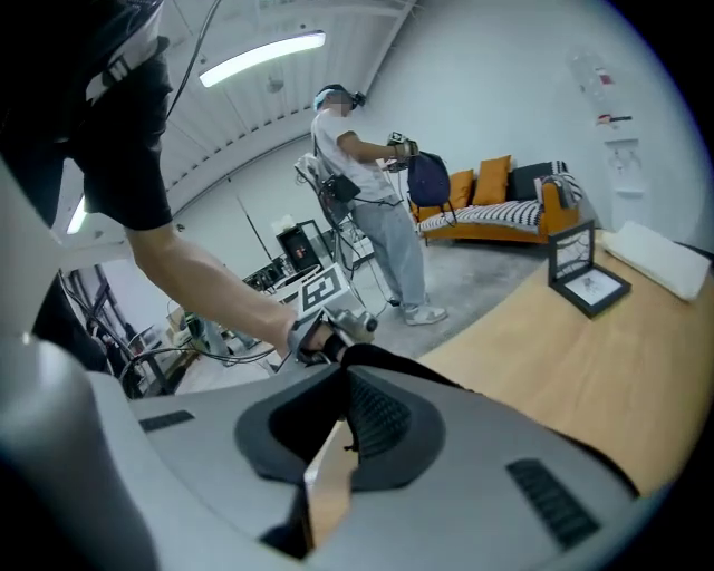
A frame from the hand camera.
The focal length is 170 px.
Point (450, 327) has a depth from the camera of 33.4 inches.
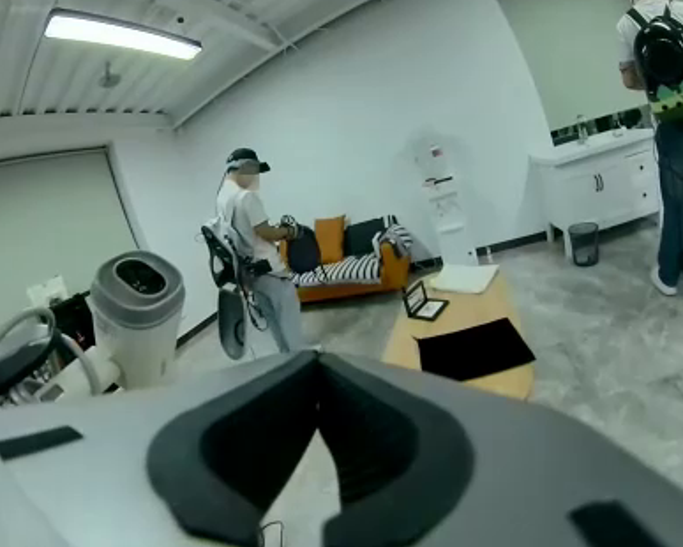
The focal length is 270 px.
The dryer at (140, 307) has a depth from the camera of 5.5 inches.
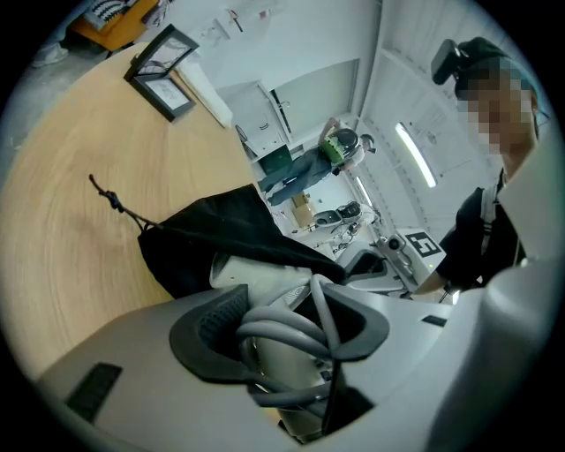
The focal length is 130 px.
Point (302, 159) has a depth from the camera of 56.1 inches.
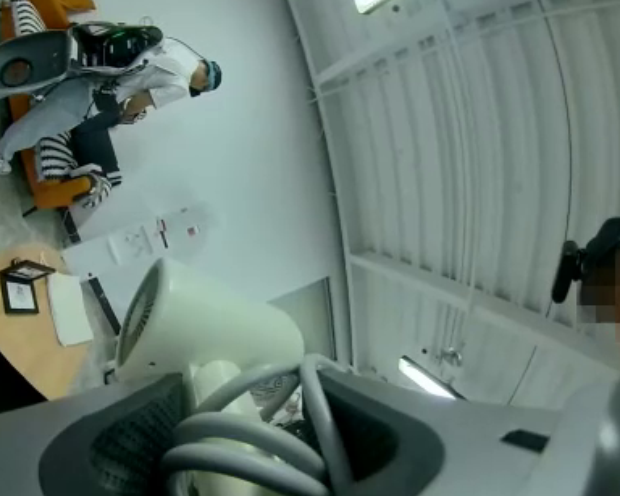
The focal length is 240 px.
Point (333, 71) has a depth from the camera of 79.0 inches.
